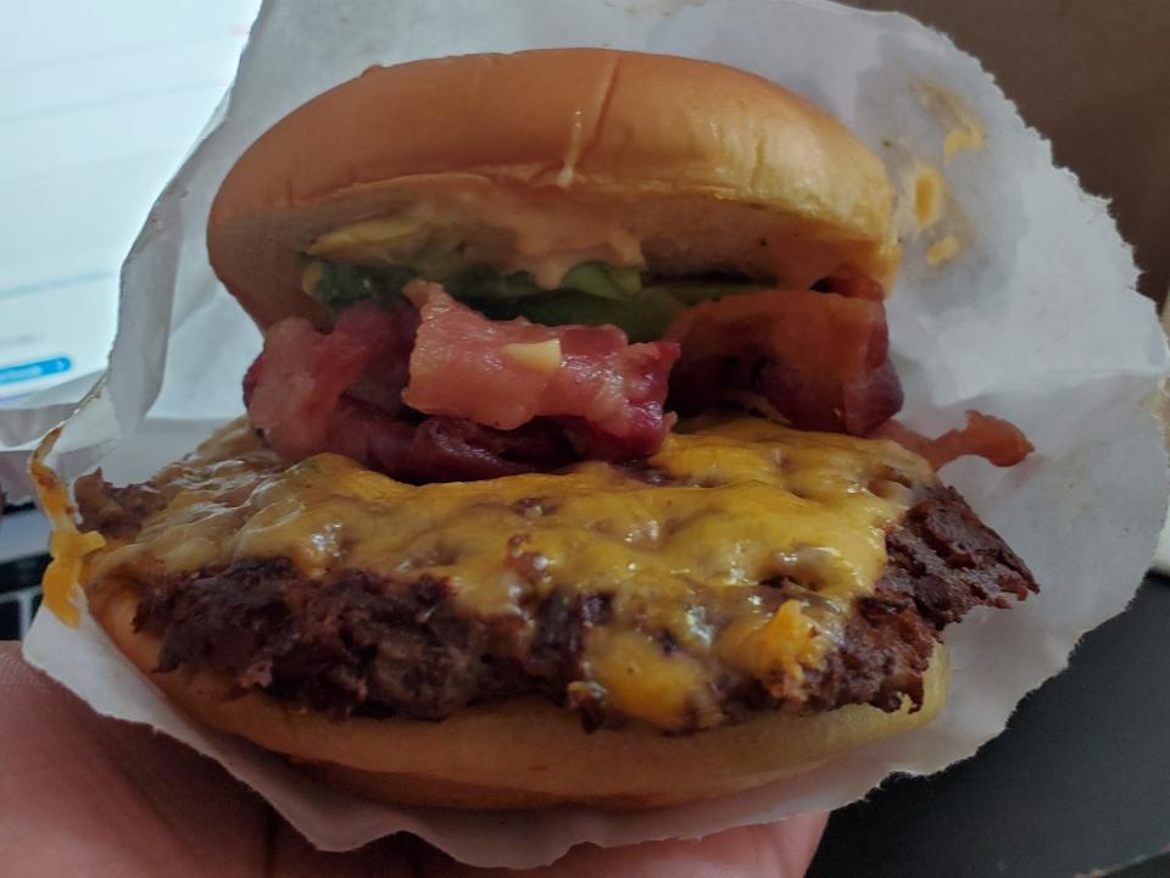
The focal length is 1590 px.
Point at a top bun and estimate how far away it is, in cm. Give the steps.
Location: (563, 166)
Edge pixels: (232, 171), (880, 166)
Apparent size = √((880 - 232)² + (171 - 166)²) = 648 px
Real size ≈ 8.9 cm
Distance = focal length · real size / apparent size = 1590 · 8.9 / 648 = 21.8 cm
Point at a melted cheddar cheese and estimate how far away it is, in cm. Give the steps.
Location: (588, 527)
Edge pixels: (100, 551), (880, 563)
Apparent size = √((880 - 100)² + (563 - 551)²) = 780 px
Real size ≈ 9.7 cm
Distance = focal length · real size / apparent size = 1590 · 9.7 / 780 = 19.8 cm
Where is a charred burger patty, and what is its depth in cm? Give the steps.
Location: (561, 615)
Edge pixels: (137, 615), (1029, 585)
Apparent size = √((1029 - 137)² + (615 - 585)²) = 893 px
Real size ≈ 10.6 cm
Distance = focal length · real size / apparent size = 1590 · 10.6 / 893 = 18.9 cm
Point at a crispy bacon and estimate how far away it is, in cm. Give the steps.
Location: (467, 431)
Edge pixels: (244, 387), (661, 405)
Apparent size = √((661 - 244)² + (405 - 387)²) = 417 px
Real size ≈ 5.9 cm
Distance = focal length · real size / apparent size = 1590 · 5.9 / 417 = 22.5 cm
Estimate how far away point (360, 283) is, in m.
0.239
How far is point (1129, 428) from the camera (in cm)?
24.4
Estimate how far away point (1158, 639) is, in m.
0.276
